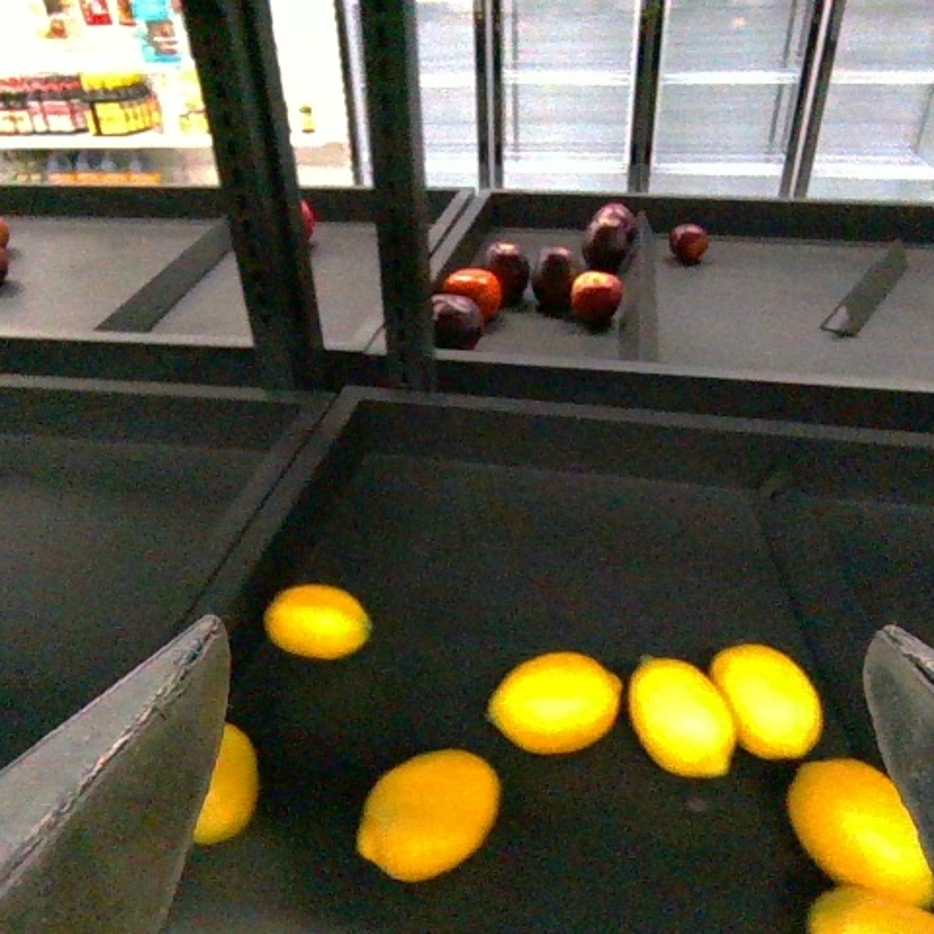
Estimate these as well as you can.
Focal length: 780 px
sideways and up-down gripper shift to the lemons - Right by 1.5 in, down by 12.6 in.
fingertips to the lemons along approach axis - 11.6 in.
